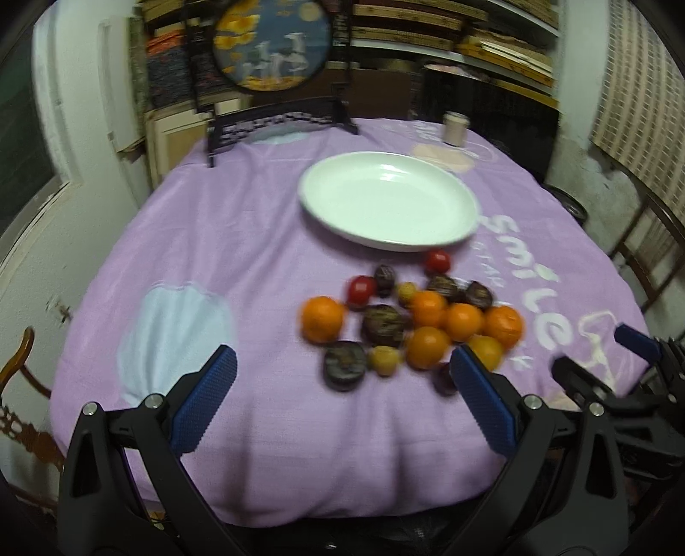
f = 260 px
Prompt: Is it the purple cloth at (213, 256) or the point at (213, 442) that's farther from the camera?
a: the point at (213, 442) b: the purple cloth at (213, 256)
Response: b

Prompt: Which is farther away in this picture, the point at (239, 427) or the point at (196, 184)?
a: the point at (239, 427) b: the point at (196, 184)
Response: b

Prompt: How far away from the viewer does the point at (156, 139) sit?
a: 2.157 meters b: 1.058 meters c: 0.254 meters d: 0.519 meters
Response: b

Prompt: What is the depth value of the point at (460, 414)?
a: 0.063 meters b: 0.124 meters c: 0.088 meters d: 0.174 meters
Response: d

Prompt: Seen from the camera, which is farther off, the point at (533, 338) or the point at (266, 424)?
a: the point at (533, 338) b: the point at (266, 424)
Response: a

